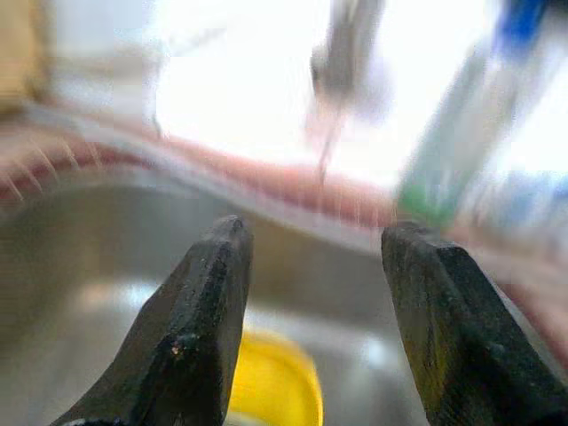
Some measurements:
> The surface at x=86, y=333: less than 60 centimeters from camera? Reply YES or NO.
YES
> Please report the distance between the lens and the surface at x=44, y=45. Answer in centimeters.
34.3 centimeters
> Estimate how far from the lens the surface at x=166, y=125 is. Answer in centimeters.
38.2 centimeters
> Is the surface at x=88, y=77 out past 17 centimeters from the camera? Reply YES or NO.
YES
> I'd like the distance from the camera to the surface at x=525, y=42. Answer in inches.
11.7 inches
